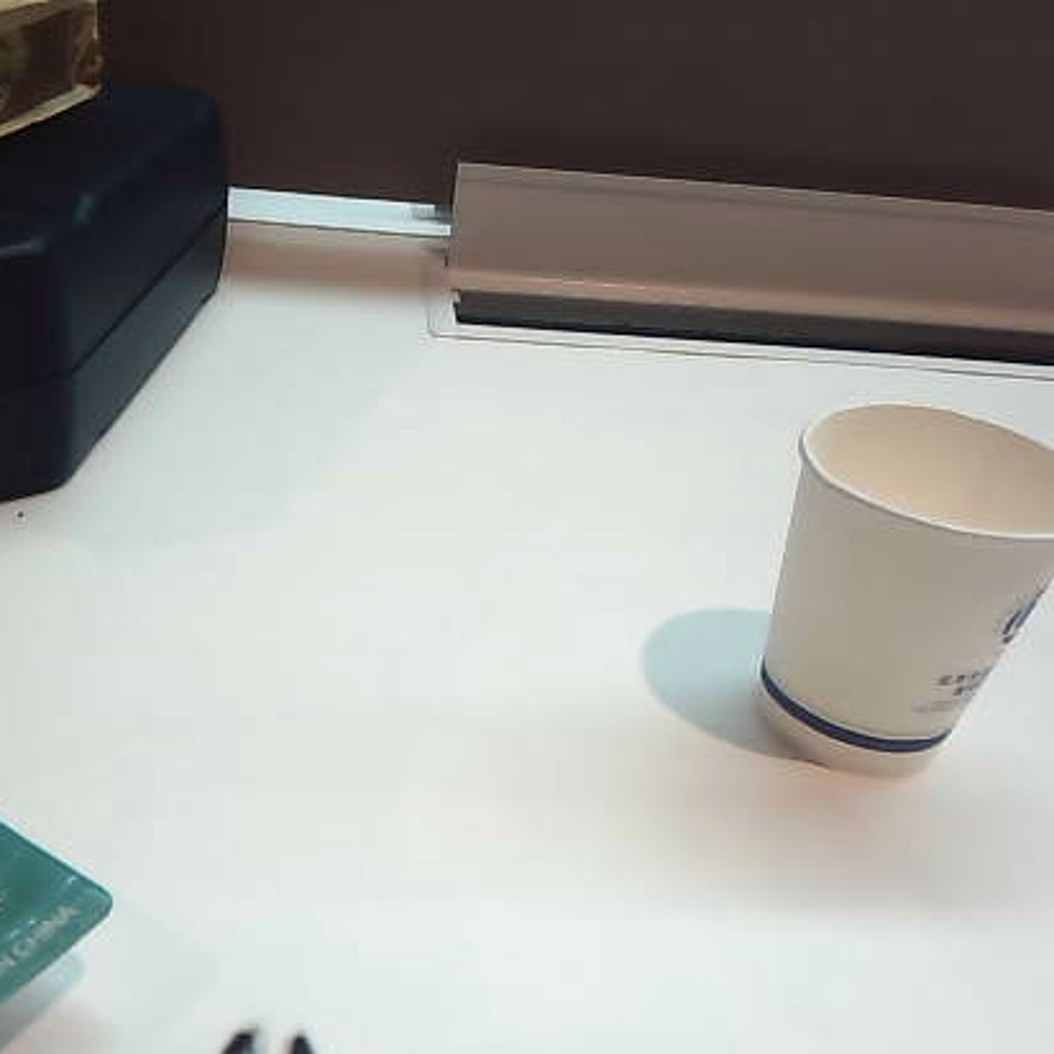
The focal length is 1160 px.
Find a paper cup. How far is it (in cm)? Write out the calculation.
Location: (860, 658)
Edge pixels: (898, 773), (960, 415)
Span in pixels = √((960 − 898)² + (773 − 415)²) = 363 px
Actual span ≈ 10.1 cm
Depth = focal length × actual span / span in pixels = 1160 × 10.1 / 363 = 32.3 cm
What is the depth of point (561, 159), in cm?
66.0
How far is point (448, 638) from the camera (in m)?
0.364
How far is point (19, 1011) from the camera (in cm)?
24.4
